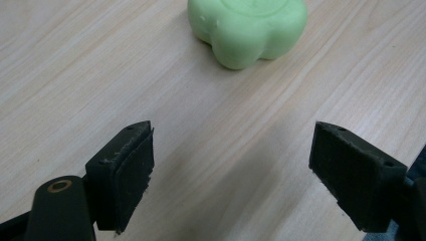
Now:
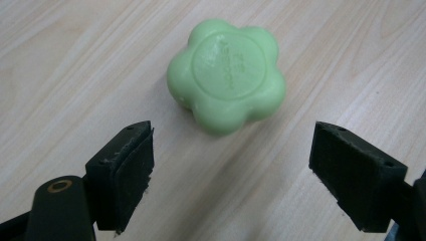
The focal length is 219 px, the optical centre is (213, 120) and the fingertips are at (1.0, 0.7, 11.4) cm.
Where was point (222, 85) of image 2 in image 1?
[245, 3]
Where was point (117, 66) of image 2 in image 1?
[135, 1]
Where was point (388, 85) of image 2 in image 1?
[404, 41]
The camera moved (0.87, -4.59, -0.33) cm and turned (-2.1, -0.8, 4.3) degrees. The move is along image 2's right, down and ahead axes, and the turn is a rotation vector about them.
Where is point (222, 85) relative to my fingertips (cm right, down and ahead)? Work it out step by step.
In image 1: (245, 3)
Lens distortion: small
Without the rotation = (245, 3) rotated by (2.1, 0.8, -4.3) degrees = (239, -10)
Shift in y = -10 - 85 = -95 px
Pixels from centre = -10 - 120 = -130 px
Depth = (focal length · move down - pixels from centre · move ahead) / shift = (219 · (-4.59) - (-130) · (-0.33)) / (-95) = (-1005.21 - 42.9) / (-95) = -1048.11 / (-95) = 11.0 cm
Right of the camera = (x - centre x) · depth / focal length = (222 - 213) · 11.0 / 219 = 0.5 cm
Down from the camera = (y - centre y) · depth / focal length = (85 - 120) · 11.0 / 219 = -1.8 cm
From the fingertips = (right, down, depth) - fingertips = (0.5, -1.8, 11.0) - (1.0, 0.7, 11.4) = (-0.5, -2.5, -0.4) cm
Between the fingers? no
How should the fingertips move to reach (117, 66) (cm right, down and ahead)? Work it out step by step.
In image 1: (135, 1)
Lens distortion: small
Without the rotation = (135, 1) rotated by (2.1, 0.8, -4.3) degrees = (128, -3)
Shift in y = -3 - 66 = -69 px
Pixels from centre = -3 - 120 = -123 px
Depth = (focal length · move down - pixels from centre · move ahead) / shift = (219 · (-4.59) - (-123) · (-0.33)) / (-69) = (-1005.21 - 40.59) / (-69) = -1045.8 / (-69) = 15.2 cm
Right of the camera = (x - centre x) · depth / focal length = (117 - 213) · 15.2 / 219 = -6.7 cm
Down from the camera = (y - centre y) · depth / focal length = (66 - 120) · 15.2 / 219 = -3.7 cm
From the fingertips = (right, down, depth) - fingertips = (-6.7, -3.7, 15.2) - (1.0, 0.7, 11.4) = (-7.7, -4.4, 3.8) cm
Between the fingers? no
